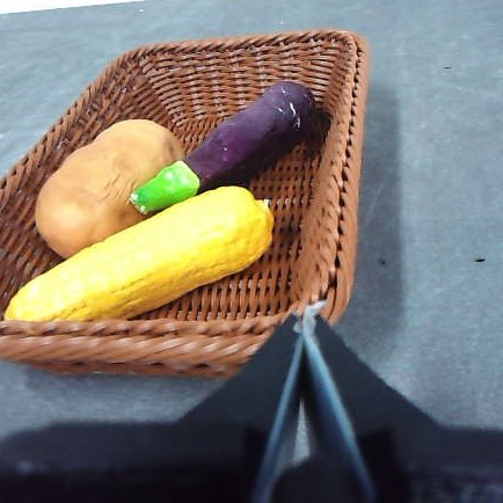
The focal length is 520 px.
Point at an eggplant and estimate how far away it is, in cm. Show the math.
Pixel: (269, 126)
Opposite edges: (209, 132), (245, 179)
Span in pixels = √((245 - 209)² + (179 - 132)²) = 59 px
True span ≈ 3.3 cm
Distance = focal length · true span / span in pixels = 520 · 3.3 / 59 = 29.1 cm
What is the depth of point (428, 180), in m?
0.343
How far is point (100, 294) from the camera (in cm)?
23.6
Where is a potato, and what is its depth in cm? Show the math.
Pixel: (84, 206)
Opposite edges: (40, 234), (174, 138)
Span in pixels = √((174 - 40)² + (234 - 138)²) = 165 px
True span ≈ 8.6 cm
Distance = focal length · true span / span in pixels = 520 · 8.6 / 165 = 27.1 cm
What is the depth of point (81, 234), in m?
0.257
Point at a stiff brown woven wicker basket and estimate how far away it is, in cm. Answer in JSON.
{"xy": [181, 85], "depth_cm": 41.0}
